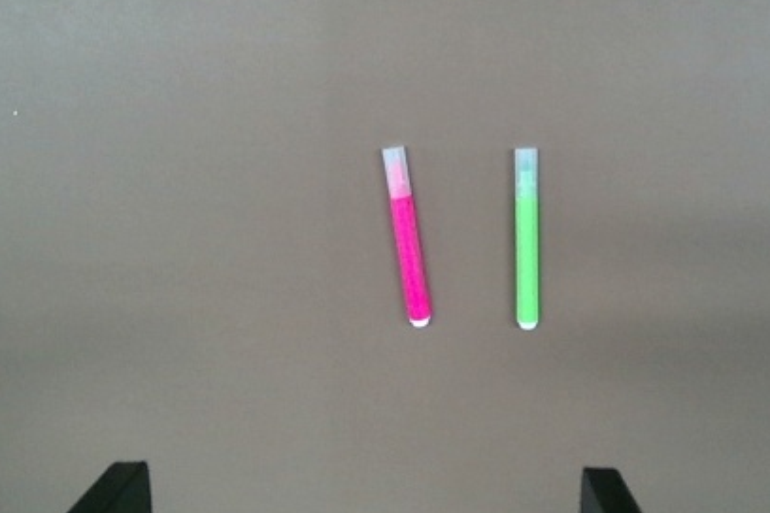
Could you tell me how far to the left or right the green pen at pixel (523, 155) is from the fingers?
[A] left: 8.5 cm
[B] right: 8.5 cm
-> [B] right: 8.5 cm
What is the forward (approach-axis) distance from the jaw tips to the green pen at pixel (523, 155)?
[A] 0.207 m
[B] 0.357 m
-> [B] 0.357 m
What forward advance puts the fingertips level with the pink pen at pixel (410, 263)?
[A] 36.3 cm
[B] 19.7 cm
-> [A] 36.3 cm
